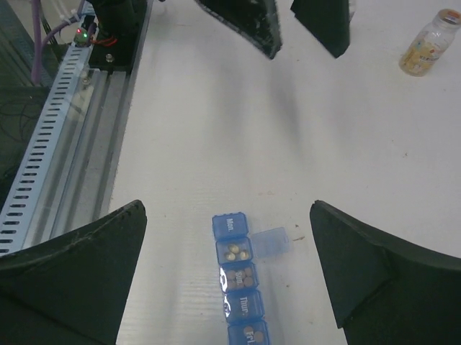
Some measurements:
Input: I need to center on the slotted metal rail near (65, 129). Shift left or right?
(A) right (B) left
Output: B
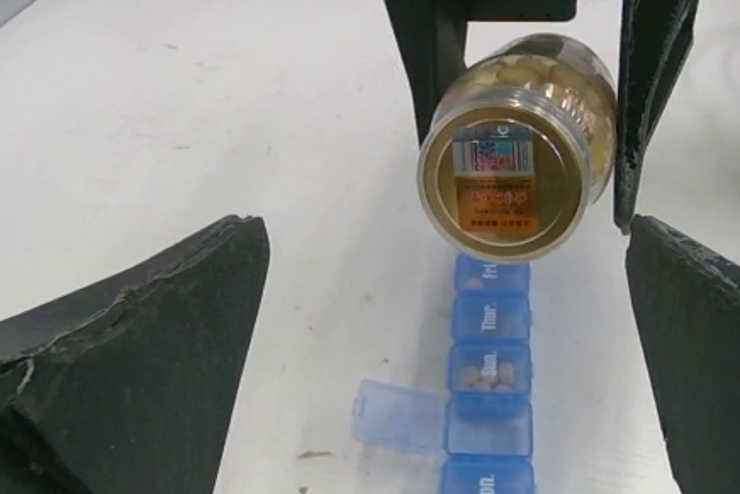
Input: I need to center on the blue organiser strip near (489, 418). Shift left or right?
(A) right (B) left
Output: A
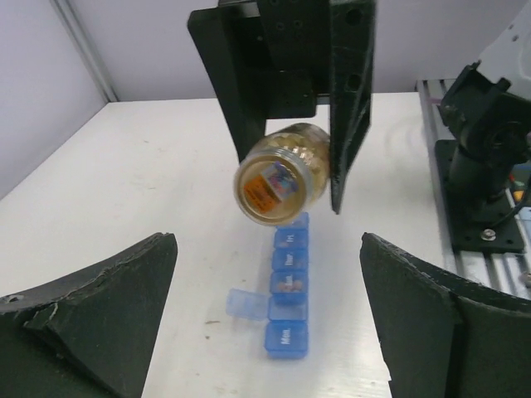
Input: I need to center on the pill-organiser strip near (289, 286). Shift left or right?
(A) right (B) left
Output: A
